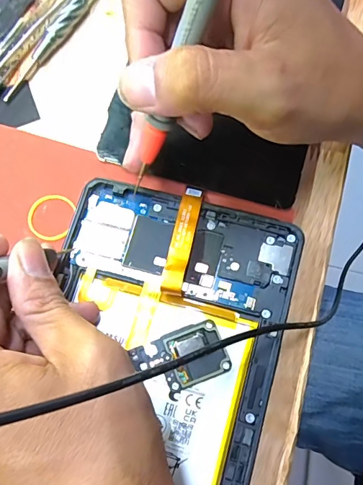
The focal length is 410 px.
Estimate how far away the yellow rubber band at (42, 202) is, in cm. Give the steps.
Opposite edges: (28, 212), (74, 211)
Physical size ~ 2.6 cm
Apparent size = sqrt((74 - 28)**2 + (212 - 211)**2) = 46 px
Depth = focal length * physical size / apparent size = 410 * 2.6 / 46 = 23.2 cm
